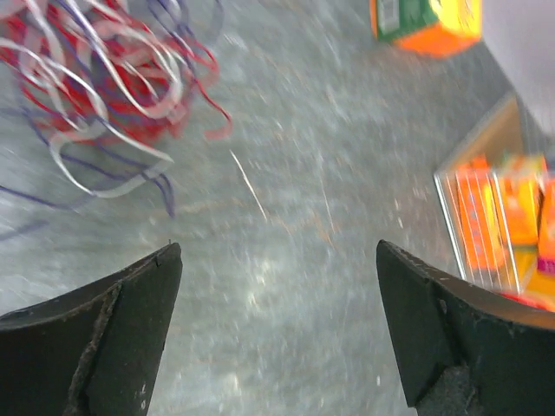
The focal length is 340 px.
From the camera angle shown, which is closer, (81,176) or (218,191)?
(81,176)

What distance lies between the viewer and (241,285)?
11.84 inches

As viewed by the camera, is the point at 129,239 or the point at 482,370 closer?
the point at 482,370

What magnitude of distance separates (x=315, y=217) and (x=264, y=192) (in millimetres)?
68

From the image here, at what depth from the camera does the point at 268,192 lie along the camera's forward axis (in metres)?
0.313

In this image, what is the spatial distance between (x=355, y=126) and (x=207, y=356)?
27.8cm

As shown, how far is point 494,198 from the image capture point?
18.35 inches

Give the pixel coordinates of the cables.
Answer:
[104,78]

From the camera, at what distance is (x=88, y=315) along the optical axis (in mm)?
79

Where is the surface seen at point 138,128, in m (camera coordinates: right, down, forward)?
(-0.104, -0.058, 0.243)

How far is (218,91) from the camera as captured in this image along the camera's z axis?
10.98 inches

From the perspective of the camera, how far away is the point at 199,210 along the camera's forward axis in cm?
27.4

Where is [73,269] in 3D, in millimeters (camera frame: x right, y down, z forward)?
(-139, 40, 223)

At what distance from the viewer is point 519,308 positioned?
77 mm

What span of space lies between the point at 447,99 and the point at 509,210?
0.181 meters

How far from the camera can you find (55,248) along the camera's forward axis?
21.7 cm

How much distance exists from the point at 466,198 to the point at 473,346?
46.5 centimetres

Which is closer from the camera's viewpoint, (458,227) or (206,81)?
(206,81)
